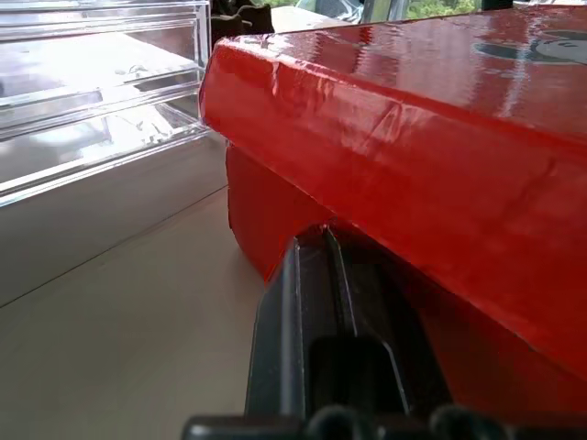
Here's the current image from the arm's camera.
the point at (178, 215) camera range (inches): 7.0
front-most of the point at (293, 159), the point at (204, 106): point at (293, 159)
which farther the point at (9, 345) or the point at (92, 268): point at (92, 268)
